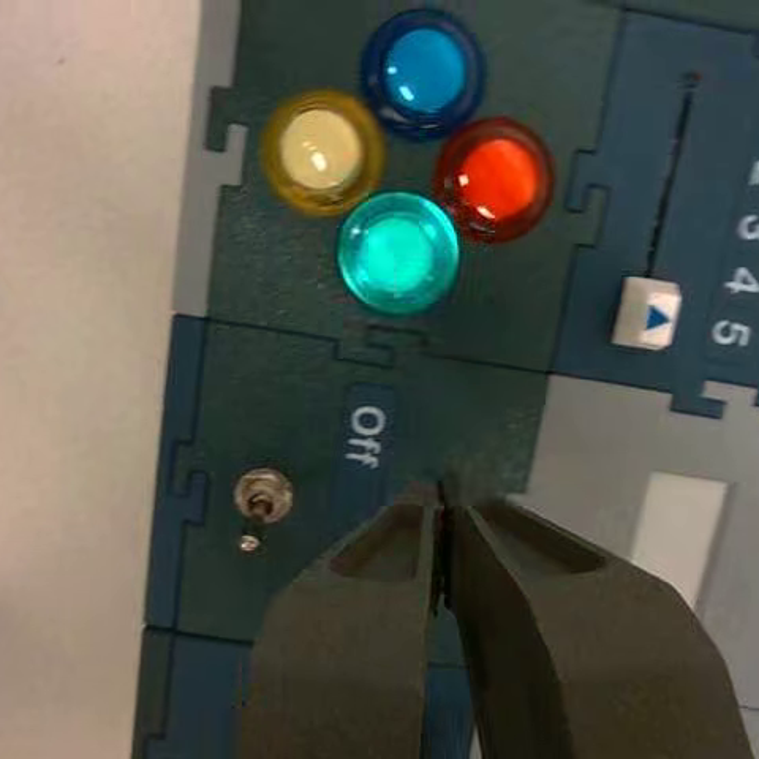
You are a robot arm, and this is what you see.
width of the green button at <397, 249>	3.3 cm
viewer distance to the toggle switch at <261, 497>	20.0 cm
